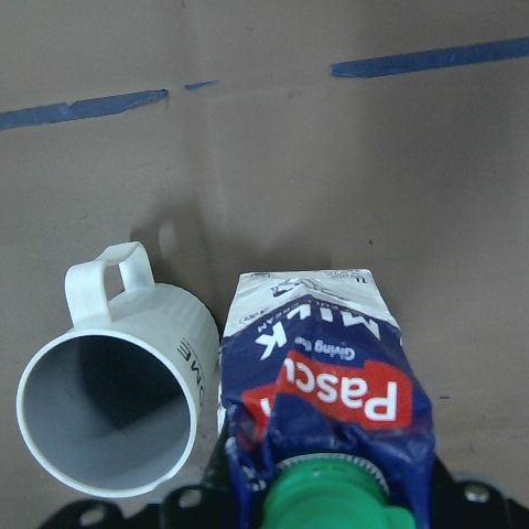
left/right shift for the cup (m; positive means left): 0.113
